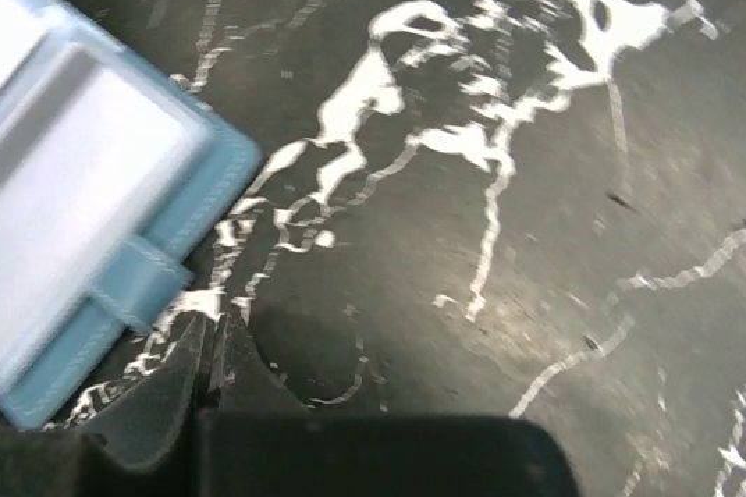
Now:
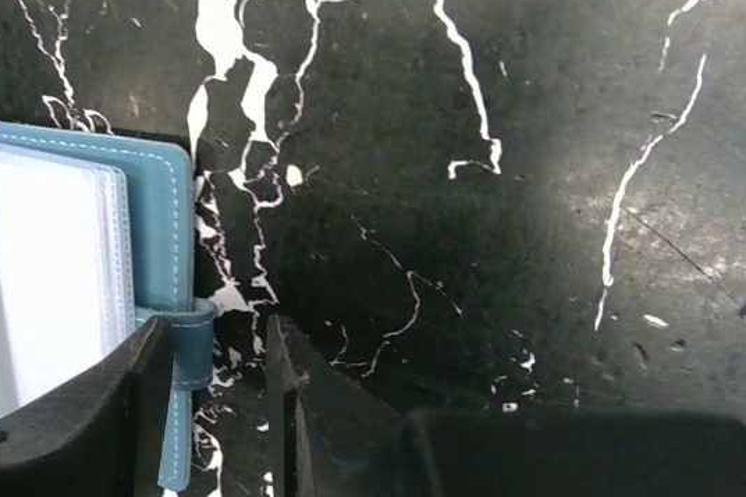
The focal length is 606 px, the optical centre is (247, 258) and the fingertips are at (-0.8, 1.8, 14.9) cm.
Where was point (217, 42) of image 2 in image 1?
[333, 122]
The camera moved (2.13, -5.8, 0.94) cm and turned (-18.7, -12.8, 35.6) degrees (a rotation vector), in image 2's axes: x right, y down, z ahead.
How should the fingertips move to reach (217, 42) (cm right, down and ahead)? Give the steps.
Match in image 1: (333, 122)
Lens distortion: small
With the camera's turn undone = (333, 122) rotated by (18.7, 12.8, -35.6) degrees = (308, -188)
Disparity in y = -188 - 42 = -230 px
Pixels from centre = -188 - 258 = -446 px
Depth = (focal length · move down - pixels from centre · move ahead) / disparity = (606 · (-5.8) - (-446) · 0.94) / (-230) = (-3514.8 - (-419.24)) / (-230) = -3095.56 / (-230) = 13.5 cm
Right of the camera = (x - centre x) · depth / focal length = (217 - 247) · 13.5 / 606 = -0.7 cm
Down from the camera = (y - centre y) · depth / focal length = (42 - 258) · 13.5 / 606 = -4.8 cm
From the fingertips = (right, down, depth) - fingertips = (-0.7, -4.8, 13.5) - (-0.8, 1.8, 14.9) = (0.1, -6.6, -1.4) cm
Between the fingers? no
